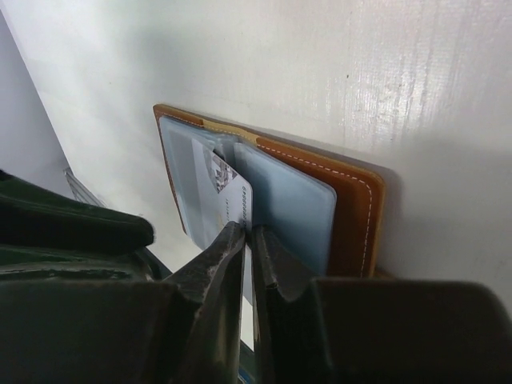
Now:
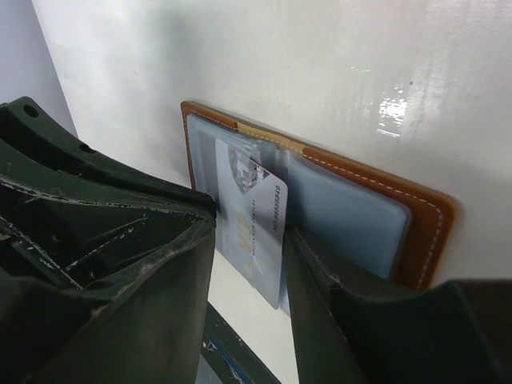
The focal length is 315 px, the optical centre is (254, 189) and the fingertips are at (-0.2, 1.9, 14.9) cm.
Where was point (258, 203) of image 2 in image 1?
[230, 202]
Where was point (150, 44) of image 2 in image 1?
[124, 57]
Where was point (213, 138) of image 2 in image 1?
[184, 137]
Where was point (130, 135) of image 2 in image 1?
[110, 143]
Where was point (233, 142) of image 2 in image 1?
[200, 138]
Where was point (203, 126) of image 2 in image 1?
[174, 126]
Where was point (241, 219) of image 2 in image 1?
[218, 217]
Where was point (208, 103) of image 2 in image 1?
[178, 105]
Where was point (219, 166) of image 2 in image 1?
[197, 166]
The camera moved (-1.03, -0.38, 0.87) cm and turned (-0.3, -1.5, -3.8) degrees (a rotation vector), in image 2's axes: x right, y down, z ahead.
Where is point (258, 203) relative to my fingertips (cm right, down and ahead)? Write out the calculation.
Same point in image 1: (230, 202)
Lens distortion: small
Without the rotation = (230, 202) rotated by (0.3, 1.5, 3.8) degrees = (238, 199)
Parallax in x = 238 - 258 = -20 px
Pixels from centre = 238 - 254 = -16 px
Depth = (focal length × move right - pixels from centre × move ahead) / parallax = (315 × (-1.03) - (-16) × 0.87) / (-20) = (-324.45 - (-13.92)) / (-20) = -310.53 / (-20) = 15.5 cm
Right of the camera = (x - centre x) × depth / focal length = (258 - 254) × 15.5 / 315 = 0.2 cm
Down from the camera = (y - centre y) × depth / focal length = (203 - 189) × 15.5 / 315 = 0.7 cm
Offset = (right, down, depth) - fingertips = (0.2, 0.7, 15.5) - (-0.2, 1.9, 14.9) = (0.4, -1.2, 0.6) cm
Is that point where the fingertips would close? maybe
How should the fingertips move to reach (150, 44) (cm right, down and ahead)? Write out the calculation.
Same point in image 1: (124, 57)
Lens distortion: small
Without the rotation = (124, 57) rotated by (0.3, 1.5, 3.8) degrees = (142, 48)
Parallax in x = 142 - 150 = -8 px, too small to triangulate
Estimated depth ≈ 20.9 cm
Right of the camera = (x - centre x) × depth / focal length = (150 - 254) × 20.9 / 315 = -6.9 cm
Down from the camera = (y - centre y) × depth / focal length = (44 - 189) × 20.9 / 315 = -9.6 cm
Offset = (right, down, depth) - fingertips = (-6.9, -9.6, 20.9) - (-0.2, 1.9, 14.9) = (-6.7, -11.5, 6.0) cm
Is that point where the fingertips would close? no
